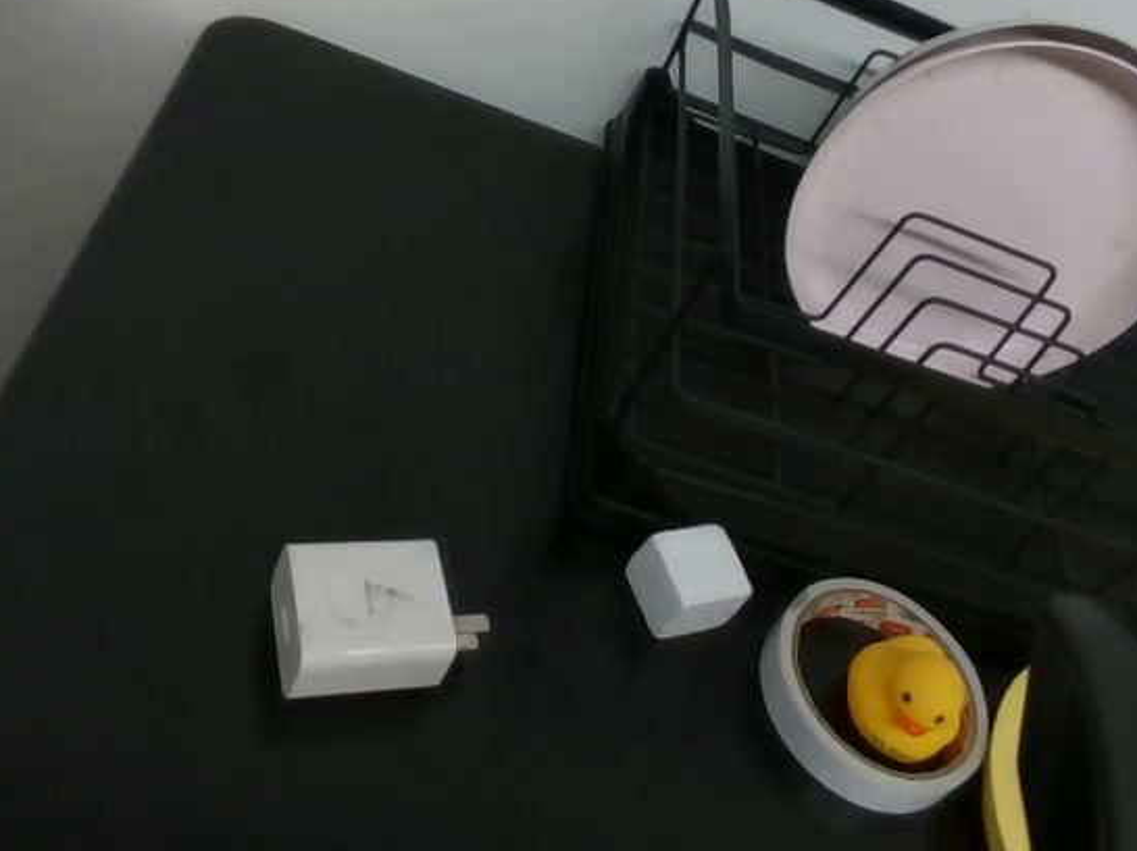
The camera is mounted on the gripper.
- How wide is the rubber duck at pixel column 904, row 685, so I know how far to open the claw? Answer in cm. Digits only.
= 4.6
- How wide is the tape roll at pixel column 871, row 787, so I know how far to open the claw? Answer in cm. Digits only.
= 9.4
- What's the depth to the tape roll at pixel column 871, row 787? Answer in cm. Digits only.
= 48.0
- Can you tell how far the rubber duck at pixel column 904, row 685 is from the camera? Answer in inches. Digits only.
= 19.5
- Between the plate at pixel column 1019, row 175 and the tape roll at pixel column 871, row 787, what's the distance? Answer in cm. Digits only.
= 30.3
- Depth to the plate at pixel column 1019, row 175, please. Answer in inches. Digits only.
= 24.2
